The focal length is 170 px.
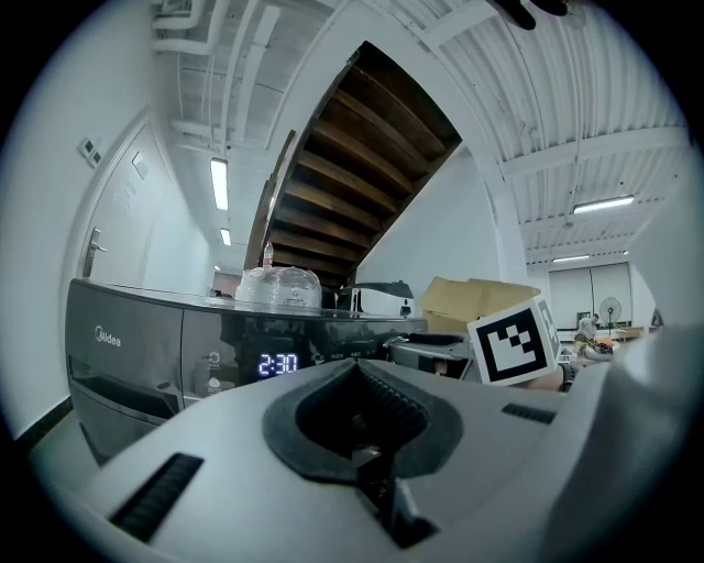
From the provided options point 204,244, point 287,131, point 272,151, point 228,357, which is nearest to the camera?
point 228,357

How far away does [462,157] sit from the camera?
128.0 centimetres

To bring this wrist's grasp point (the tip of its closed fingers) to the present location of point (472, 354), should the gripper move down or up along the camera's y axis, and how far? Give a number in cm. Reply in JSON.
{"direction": "down", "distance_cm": 2.3}

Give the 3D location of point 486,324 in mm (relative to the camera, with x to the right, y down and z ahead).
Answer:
(117, 40, 120)

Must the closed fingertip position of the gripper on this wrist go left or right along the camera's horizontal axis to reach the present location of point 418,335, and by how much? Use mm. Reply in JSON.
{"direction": "right", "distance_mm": 101}

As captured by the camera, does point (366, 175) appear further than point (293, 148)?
Yes

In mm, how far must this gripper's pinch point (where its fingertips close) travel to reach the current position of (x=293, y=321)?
95

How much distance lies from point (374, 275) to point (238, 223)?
318.2 cm

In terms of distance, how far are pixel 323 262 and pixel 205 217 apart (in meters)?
2.81

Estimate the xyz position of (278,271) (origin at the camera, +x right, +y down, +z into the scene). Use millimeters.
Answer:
(-471, -51, 999)

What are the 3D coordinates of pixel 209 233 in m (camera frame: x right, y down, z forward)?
(-3.391, -1.075, 3.128)

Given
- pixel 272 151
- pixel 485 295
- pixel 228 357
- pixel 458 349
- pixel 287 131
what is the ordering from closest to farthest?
pixel 228 357
pixel 458 349
pixel 485 295
pixel 287 131
pixel 272 151

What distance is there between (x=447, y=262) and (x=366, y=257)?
1.11 m

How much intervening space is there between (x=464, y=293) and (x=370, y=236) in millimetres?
1507

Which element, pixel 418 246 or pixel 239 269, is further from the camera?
pixel 239 269

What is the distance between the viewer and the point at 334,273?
2310 millimetres

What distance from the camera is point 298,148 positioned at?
1.03m

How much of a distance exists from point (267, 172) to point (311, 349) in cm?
236.9

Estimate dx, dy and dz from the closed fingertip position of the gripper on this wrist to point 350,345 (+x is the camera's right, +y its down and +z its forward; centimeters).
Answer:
(-1.2, 3.1, 9.1)

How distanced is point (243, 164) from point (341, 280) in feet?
6.87

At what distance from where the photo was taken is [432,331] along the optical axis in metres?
0.76

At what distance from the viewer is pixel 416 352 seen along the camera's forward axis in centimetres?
18.4

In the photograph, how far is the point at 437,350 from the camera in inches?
6.77

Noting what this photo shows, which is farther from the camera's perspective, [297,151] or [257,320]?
[297,151]

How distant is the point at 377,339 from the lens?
0.746ft

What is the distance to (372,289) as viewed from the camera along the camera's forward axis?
1341mm

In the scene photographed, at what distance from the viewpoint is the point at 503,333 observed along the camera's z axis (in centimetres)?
10.7
